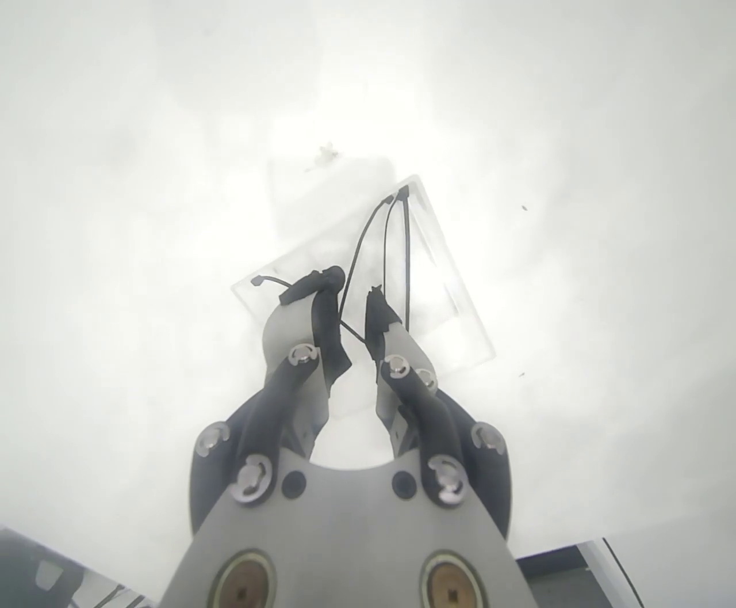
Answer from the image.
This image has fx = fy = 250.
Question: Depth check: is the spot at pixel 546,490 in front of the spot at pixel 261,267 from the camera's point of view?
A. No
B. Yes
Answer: A. No

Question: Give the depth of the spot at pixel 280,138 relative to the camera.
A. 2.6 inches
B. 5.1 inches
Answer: B. 5.1 inches

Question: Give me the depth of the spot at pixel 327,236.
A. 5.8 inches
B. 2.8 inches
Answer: A. 5.8 inches

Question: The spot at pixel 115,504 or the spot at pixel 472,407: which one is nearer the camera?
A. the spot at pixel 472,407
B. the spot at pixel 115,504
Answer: A. the spot at pixel 472,407

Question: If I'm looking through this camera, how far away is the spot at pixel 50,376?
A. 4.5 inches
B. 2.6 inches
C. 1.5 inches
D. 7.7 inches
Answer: D. 7.7 inches

